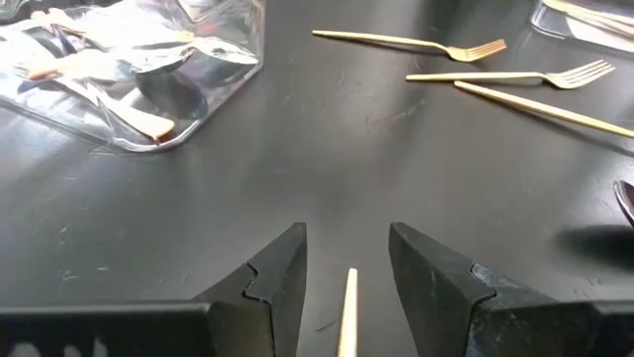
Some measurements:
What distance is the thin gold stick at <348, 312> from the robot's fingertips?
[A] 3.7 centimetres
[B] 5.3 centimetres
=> B
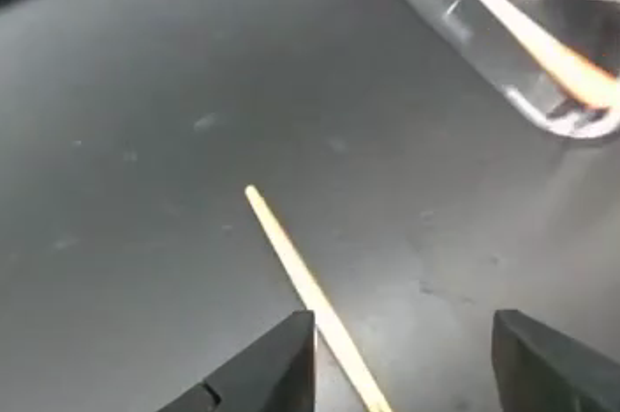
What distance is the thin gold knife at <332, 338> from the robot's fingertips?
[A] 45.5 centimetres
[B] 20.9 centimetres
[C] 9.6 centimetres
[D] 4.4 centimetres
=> C
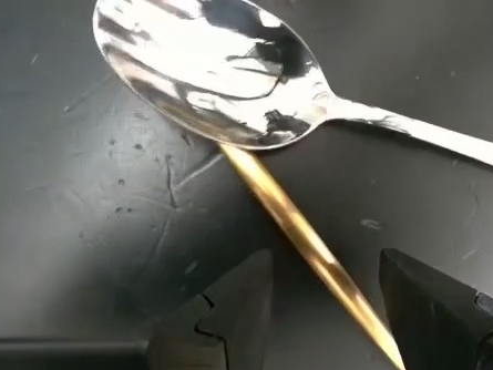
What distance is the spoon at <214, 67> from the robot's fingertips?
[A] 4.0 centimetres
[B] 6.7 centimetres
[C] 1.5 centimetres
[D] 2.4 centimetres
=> B
